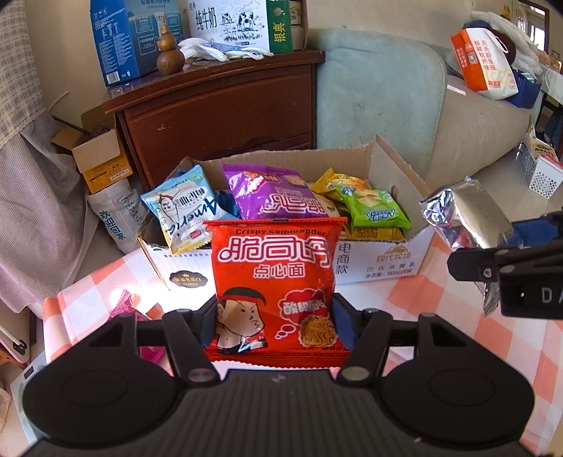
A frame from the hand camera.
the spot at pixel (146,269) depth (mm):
301
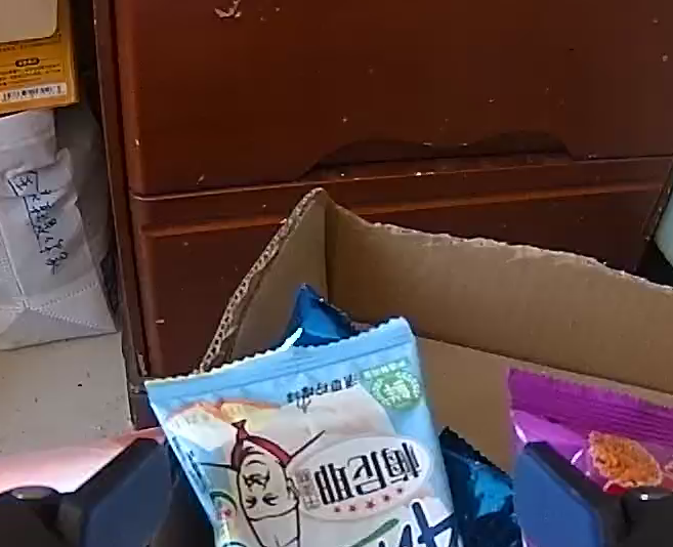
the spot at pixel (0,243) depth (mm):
606
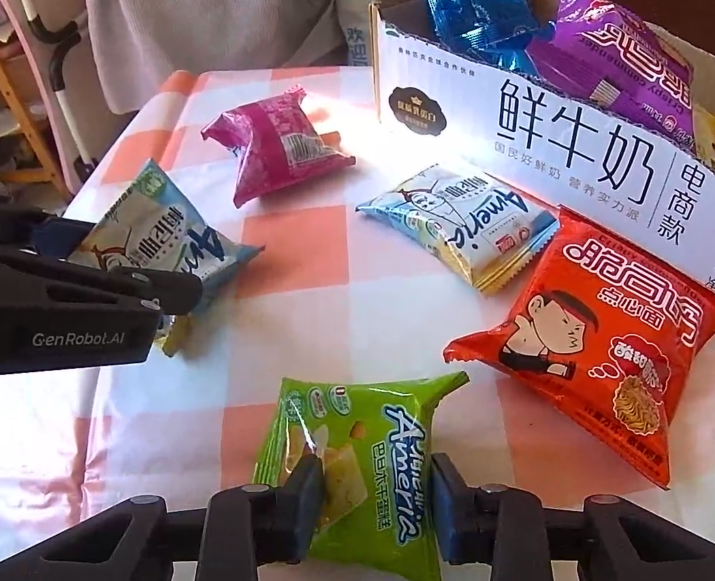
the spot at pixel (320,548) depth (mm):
120
